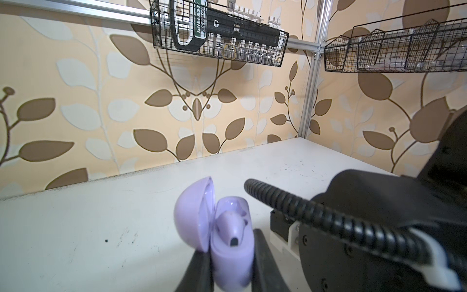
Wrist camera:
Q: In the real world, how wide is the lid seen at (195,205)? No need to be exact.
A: 2 centimeters
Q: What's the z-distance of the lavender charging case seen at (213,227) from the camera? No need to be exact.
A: 8 centimeters
